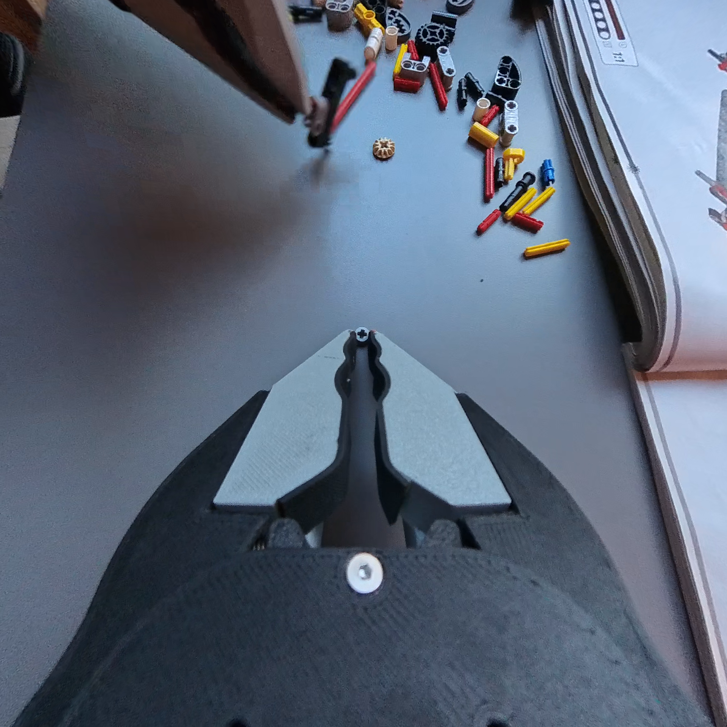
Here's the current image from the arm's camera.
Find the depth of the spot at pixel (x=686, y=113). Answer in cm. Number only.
16.6
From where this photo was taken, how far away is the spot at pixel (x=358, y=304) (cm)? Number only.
15.9
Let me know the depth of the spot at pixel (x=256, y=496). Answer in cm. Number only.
6.5
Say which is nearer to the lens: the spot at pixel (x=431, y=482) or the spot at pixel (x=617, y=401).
spot at pixel (x=431, y=482)
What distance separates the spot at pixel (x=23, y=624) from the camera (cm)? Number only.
12.9
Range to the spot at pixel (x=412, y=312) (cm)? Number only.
15.8
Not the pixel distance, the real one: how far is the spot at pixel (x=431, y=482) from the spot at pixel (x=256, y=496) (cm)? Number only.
3.8
